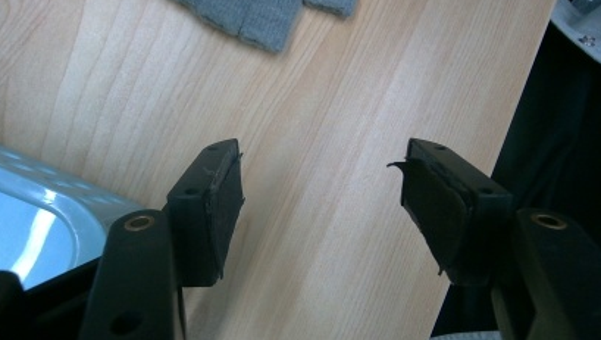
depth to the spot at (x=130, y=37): 0.17 m
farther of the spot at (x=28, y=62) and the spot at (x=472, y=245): the spot at (x=28, y=62)
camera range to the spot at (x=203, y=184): 0.08 m
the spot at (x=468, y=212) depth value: 0.07 m
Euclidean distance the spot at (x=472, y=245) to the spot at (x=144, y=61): 0.17 m
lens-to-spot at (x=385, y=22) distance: 0.19 m
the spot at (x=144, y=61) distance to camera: 0.17 m
